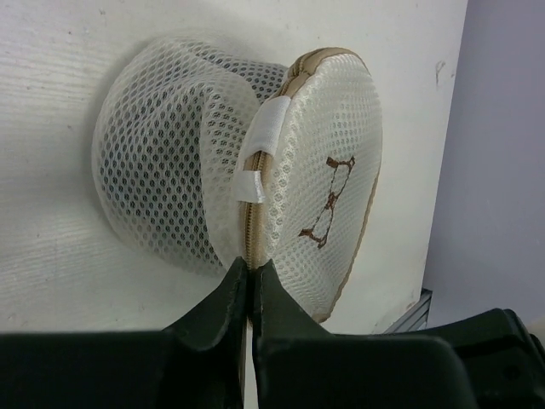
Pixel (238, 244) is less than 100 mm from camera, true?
No.
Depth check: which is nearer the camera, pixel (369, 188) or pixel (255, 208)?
Pixel (255, 208).
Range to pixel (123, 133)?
Approximately 174 mm.
